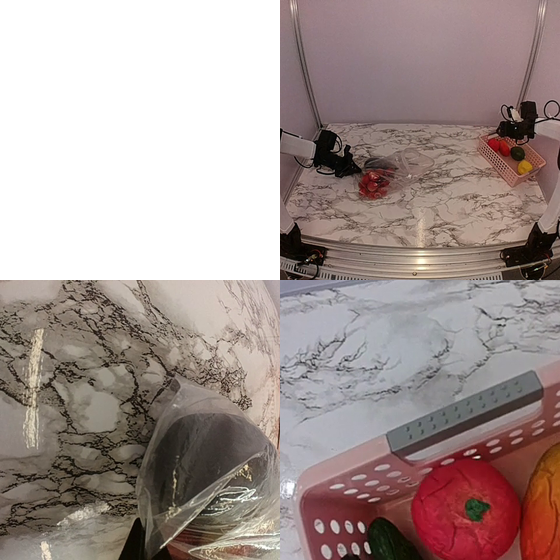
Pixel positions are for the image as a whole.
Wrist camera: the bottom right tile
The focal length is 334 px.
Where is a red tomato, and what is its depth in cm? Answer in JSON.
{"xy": [465, 513], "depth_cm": 16.1}
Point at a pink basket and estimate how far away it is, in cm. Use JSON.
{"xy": [484, 406], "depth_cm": 15.8}
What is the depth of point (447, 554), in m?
0.163
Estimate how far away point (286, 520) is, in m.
0.242
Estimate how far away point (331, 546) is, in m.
0.164
